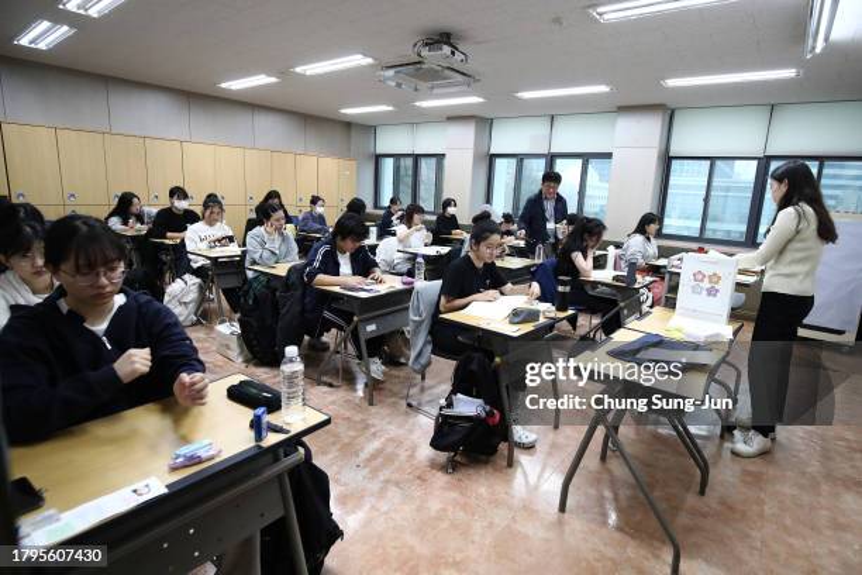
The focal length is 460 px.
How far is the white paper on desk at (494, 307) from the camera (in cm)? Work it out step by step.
Opposite edges: (463, 313), (526, 303)
Real size ~ 38.3 cm
Size in the image = sqrt((526 - 463)**2 + (313 - 303)**2) = 64 px
Distance = focal length * real size / size in the image = 460 * 38.3 / 64 = 275.3 cm
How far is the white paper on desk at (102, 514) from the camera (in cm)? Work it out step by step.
Opposite edges: (21, 539), (167, 490)
Real size ~ 32.7 cm
Size in the image = sqrt((167 - 21)**2 + (539 - 490)**2) = 154 px
Distance = focal length * real size / size in the image = 460 * 32.7 / 154 = 97.7 cm
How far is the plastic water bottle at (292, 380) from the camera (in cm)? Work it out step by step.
Opposite edges: (291, 345), (293, 424)
Real size ~ 24.7 cm
Size in the image = sqrt((293 - 291)**2 + (424 - 345)**2) = 79 px
Distance = focal length * real size / size in the image = 460 * 24.7 / 79 = 143.8 cm
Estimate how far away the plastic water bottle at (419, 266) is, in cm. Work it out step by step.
Opposite edges: (419, 254), (419, 281)
Real size ~ 26.1 cm
Size in the image = 281 - 254 = 27 px
Distance = focal length * real size / size in the image = 460 * 26.1 / 27 = 444.7 cm
